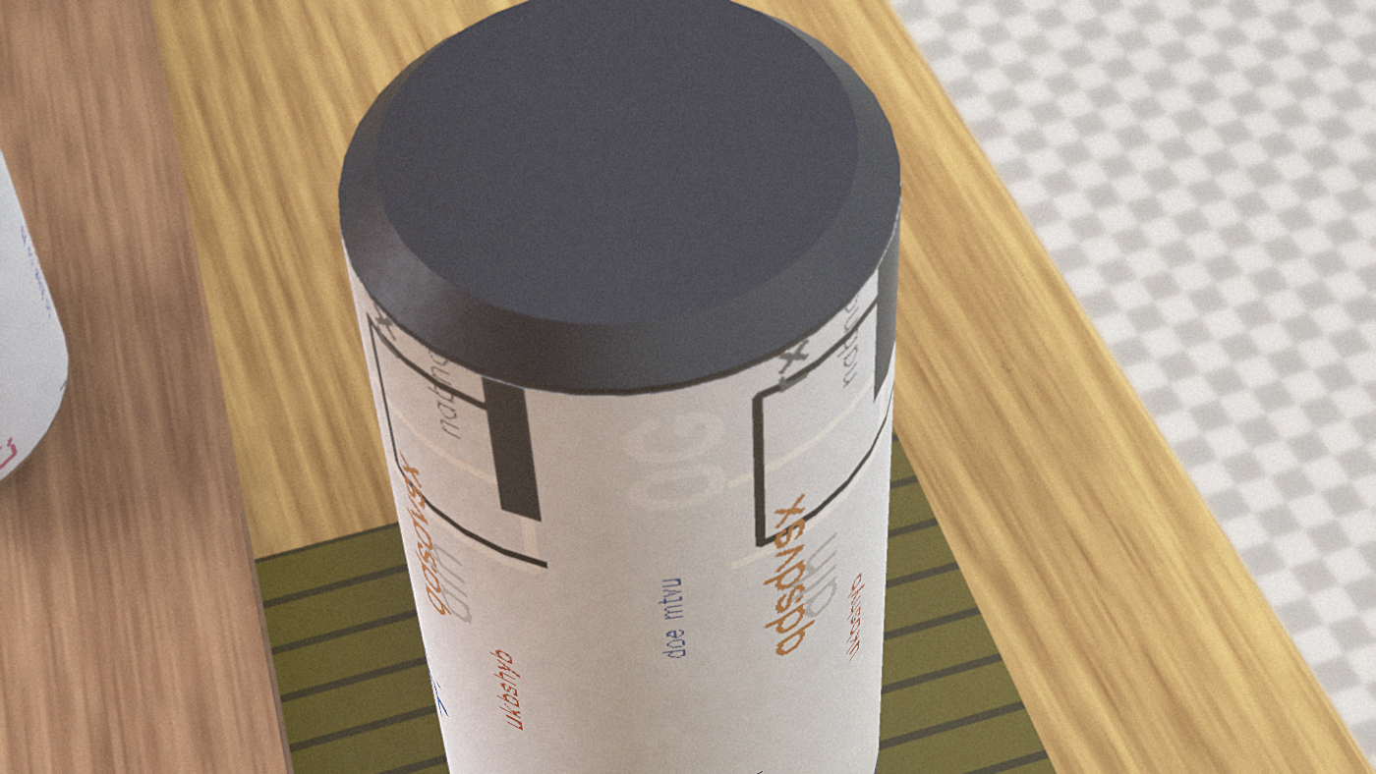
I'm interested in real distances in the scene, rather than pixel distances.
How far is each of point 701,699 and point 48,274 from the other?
0.171 m

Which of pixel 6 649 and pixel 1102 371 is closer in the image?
pixel 6 649

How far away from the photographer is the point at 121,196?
39.8cm

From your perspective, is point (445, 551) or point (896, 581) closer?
point (445, 551)

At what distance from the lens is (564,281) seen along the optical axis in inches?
8.75

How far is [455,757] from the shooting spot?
29.1 cm

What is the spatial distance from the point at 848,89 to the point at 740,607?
5.2 cm

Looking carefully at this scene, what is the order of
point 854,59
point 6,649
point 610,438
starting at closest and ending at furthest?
1. point 610,438
2. point 6,649
3. point 854,59

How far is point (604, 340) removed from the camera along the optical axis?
21.9 centimetres

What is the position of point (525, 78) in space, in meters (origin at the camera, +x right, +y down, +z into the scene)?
(-0.016, -0.029, 0.239)

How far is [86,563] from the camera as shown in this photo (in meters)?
0.351

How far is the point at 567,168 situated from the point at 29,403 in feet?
0.490

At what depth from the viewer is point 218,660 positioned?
340 millimetres

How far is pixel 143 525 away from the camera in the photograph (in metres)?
0.355

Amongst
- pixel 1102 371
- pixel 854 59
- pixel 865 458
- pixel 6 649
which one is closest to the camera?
pixel 865 458

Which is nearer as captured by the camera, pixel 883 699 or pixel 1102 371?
pixel 883 699

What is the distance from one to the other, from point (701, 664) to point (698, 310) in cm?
4.8

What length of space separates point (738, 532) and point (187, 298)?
16.9 centimetres

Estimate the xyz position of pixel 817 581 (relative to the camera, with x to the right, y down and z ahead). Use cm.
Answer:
(1.3, 2.0, 25.3)

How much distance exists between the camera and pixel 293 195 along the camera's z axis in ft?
1.378

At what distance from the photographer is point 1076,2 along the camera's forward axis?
1.534m

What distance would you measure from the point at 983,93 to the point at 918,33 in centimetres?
6.5

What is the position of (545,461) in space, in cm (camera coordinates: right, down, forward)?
(-1.3, 0.7, 22.8)
